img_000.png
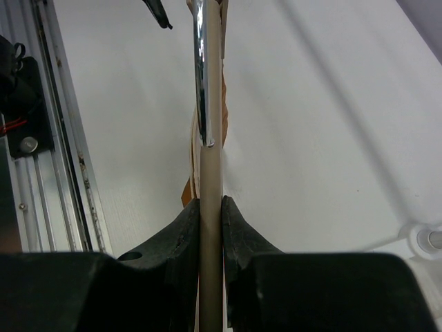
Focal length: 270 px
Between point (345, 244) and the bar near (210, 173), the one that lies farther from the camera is point (345, 244).
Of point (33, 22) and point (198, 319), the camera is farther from point (33, 22).
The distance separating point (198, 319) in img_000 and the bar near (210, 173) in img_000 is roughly 6.1 centimeters.
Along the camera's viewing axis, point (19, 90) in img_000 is 42.9 centimeters out.
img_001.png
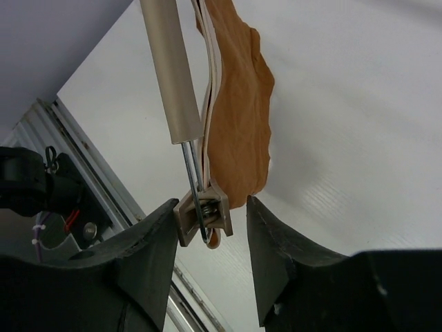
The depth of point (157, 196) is 42.6 centimeters.
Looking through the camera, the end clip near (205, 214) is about 14.2 centimeters away.
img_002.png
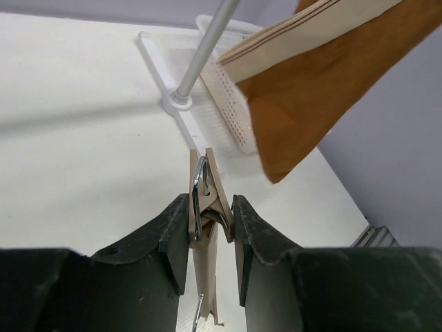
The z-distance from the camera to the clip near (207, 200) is 14.0 centimeters.
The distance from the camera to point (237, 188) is 54.7 centimeters.
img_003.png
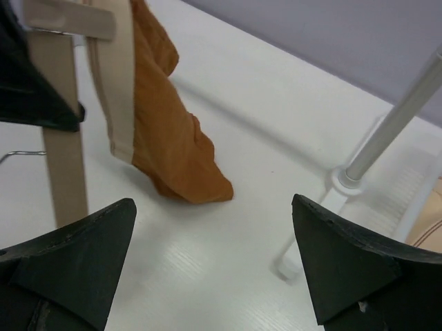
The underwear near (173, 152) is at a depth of 30.5 centimeters.
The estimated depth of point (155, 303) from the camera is 35.6 centimeters.
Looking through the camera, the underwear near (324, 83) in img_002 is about 30.8 centimeters away.
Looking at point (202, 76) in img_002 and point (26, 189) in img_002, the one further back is point (202, 76) in img_002.
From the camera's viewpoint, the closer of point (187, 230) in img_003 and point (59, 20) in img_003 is point (59, 20) in img_003.
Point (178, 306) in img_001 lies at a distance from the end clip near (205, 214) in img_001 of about 28.2 centimeters.
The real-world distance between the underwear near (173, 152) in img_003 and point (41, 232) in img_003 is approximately 25.5 centimeters.
